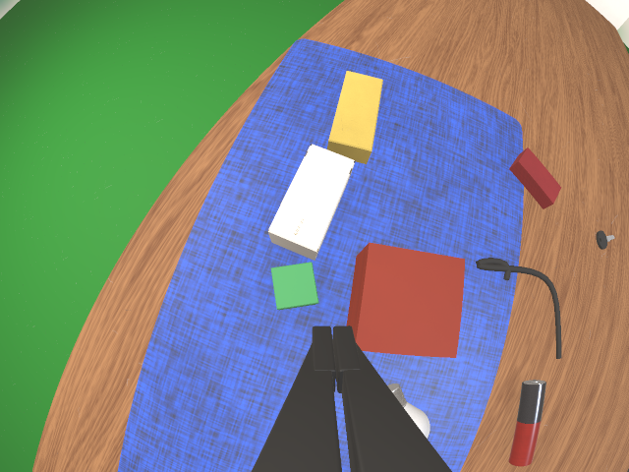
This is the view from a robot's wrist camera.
**Question:** Does the battery seen at (528, 422) or point (187, 2) sit farther from the camera?
**Answer:** Point (187, 2).

**Question:** Does the box seen at (311, 202) or the key seen at (602, 239) sit farther from the camera?
**Answer:** The key.

**Question:** Does the block seen at (406, 301) or point (516, 35) sit farther from the camera?
**Answer:** Point (516, 35).

